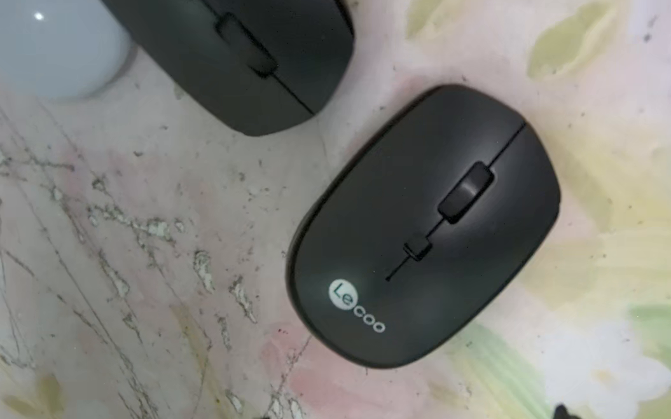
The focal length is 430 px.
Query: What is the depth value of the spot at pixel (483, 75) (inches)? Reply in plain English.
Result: I'd estimate 4.8 in.
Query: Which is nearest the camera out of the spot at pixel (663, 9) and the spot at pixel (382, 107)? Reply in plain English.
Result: The spot at pixel (663, 9) is in front.
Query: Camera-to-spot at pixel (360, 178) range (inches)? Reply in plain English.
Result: Roughly 4.9 in from the viewpoint.
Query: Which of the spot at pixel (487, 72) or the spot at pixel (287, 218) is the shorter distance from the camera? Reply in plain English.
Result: The spot at pixel (487, 72) sits closer.
